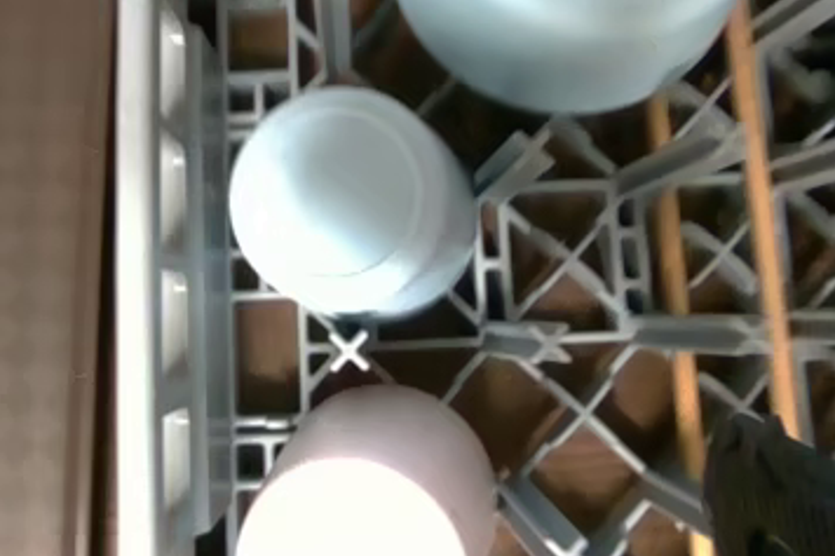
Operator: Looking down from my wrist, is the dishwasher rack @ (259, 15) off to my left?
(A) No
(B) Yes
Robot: B
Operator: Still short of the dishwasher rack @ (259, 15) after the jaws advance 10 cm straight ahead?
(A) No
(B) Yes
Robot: B
